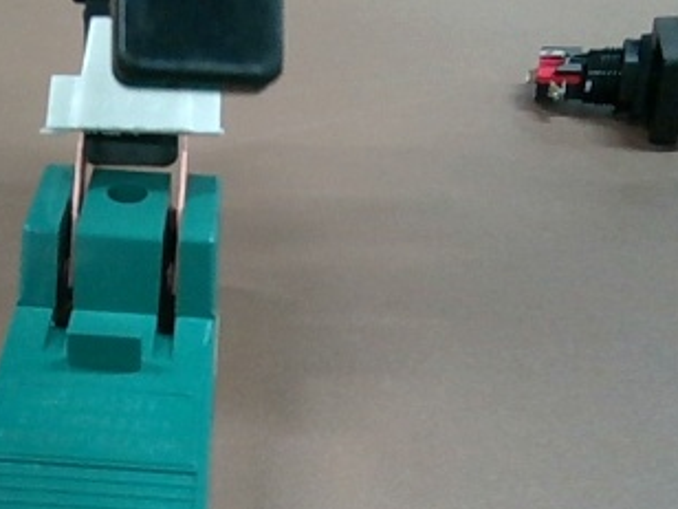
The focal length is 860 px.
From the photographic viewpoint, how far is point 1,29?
0.37 meters

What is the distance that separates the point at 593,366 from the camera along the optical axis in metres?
0.24

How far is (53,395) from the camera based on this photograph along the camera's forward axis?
15.5 cm

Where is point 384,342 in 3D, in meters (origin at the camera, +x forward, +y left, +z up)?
(0.232, -0.011, -0.024)

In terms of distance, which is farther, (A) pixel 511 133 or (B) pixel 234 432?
(A) pixel 511 133

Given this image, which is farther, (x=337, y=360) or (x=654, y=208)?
(x=654, y=208)

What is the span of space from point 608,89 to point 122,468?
282 millimetres

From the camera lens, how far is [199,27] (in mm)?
120

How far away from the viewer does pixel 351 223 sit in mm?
278

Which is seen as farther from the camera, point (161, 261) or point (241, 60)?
point (161, 261)

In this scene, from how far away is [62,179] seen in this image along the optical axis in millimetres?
187

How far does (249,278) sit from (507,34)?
0.806 feet

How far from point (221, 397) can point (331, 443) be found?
29 millimetres

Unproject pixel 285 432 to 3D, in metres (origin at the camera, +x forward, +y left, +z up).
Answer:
(0.198, 0.013, -0.042)

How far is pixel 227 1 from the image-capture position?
12.1 centimetres

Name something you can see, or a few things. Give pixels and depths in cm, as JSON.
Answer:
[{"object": "load switch", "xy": [84, 490], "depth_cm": 13.9}]

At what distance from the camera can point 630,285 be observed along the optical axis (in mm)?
271
